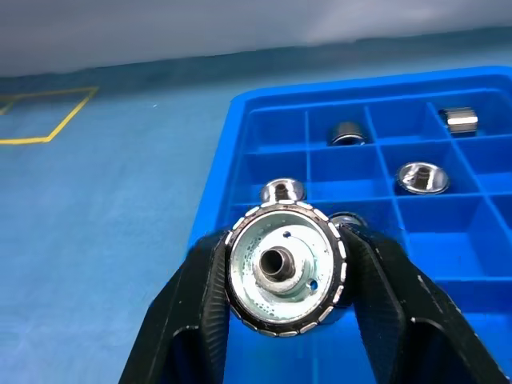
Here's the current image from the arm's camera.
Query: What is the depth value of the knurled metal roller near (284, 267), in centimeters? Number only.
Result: 8.2
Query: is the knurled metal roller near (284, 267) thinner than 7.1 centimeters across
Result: Yes.
